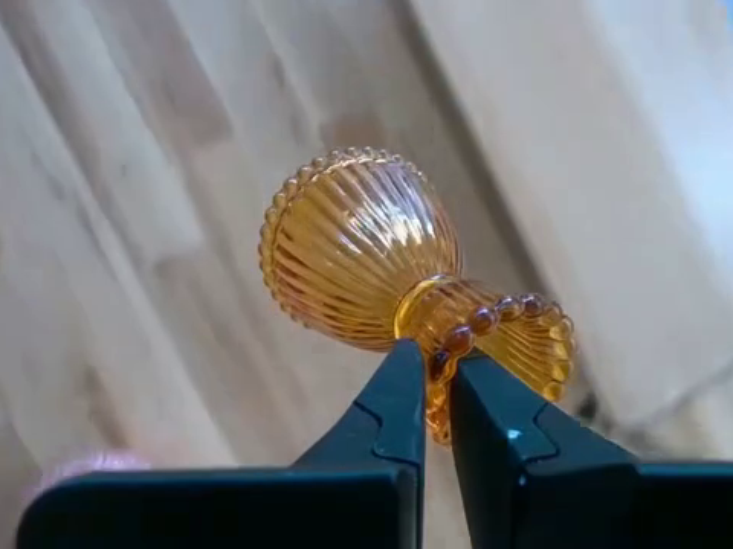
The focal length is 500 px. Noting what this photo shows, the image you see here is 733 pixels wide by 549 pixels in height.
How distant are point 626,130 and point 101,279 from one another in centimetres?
32.6

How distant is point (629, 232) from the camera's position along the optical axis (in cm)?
29.4

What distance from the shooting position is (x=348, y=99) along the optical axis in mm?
315

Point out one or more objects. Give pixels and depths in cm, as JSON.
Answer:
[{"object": "ribbed amber holder", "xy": [353, 250], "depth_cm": 13.2}]

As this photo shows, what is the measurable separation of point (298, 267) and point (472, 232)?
20.9cm

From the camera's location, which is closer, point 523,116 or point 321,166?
point 321,166

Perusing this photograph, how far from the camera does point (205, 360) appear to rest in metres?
0.30

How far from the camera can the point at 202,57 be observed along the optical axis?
30.2cm

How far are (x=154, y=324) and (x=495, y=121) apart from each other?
9.08 inches

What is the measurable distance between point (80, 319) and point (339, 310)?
0.22m

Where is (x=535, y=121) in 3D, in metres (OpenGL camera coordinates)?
(0.100, 0.091, -0.286)

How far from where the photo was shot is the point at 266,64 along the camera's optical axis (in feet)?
1.01

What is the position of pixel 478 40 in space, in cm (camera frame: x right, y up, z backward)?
(6.5, 13.6, -28.2)

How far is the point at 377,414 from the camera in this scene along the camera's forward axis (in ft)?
0.23

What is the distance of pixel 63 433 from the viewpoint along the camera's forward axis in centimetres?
28.7

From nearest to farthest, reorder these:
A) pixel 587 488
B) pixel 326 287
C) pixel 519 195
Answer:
pixel 587 488 < pixel 326 287 < pixel 519 195

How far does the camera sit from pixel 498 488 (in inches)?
2.52

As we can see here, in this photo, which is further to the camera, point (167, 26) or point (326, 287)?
point (167, 26)
